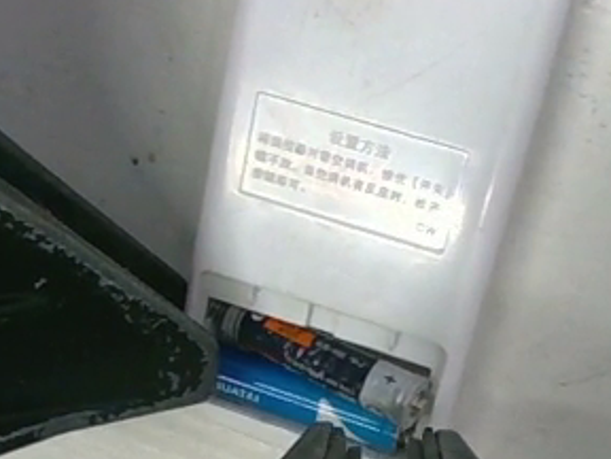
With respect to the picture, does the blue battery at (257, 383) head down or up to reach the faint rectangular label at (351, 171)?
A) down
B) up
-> B
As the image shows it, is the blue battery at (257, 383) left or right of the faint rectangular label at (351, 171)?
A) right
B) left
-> B
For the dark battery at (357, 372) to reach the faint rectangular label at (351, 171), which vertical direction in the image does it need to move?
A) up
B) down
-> A
